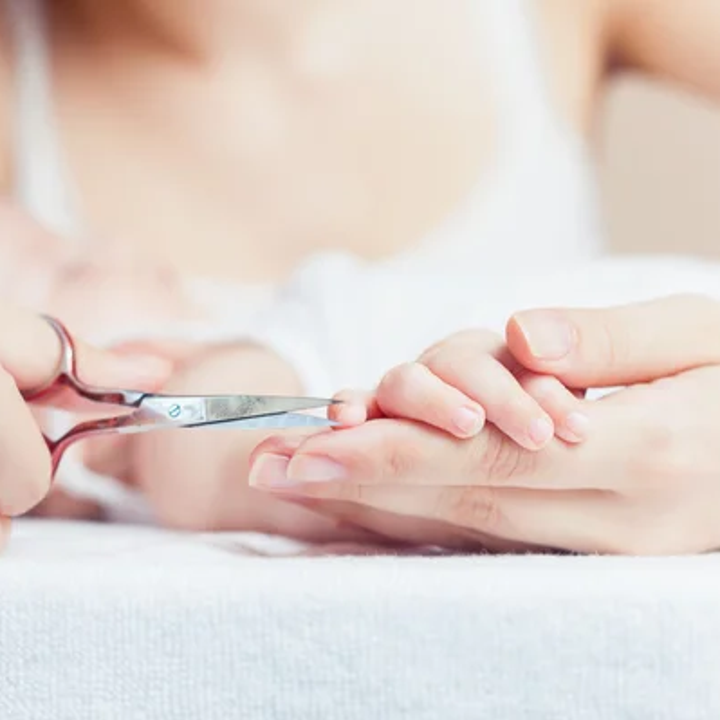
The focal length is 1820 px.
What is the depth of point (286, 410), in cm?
41.7
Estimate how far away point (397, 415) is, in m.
0.415
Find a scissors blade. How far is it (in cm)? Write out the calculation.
Pixel: (222, 408)
Edges: (141, 410), (336, 401)
Apparent size = √((336 - 141)² + (410 - 401)²) = 195 px
True size ≈ 4.5 cm
Depth = focal length × true size / apparent size = 1820 × 4.5 / 195 = 42.0 cm
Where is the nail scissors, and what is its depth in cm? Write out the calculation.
Pixel: (165, 406)
Edges: (24, 392), (331, 424)
Apparent size = √((331 - 24)² + (424 - 392)²) = 309 px
True size ≈ 7.2 cm
Depth = focal length × true size / apparent size = 1820 × 7.2 / 309 = 42.4 cm
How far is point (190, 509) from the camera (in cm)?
49.1
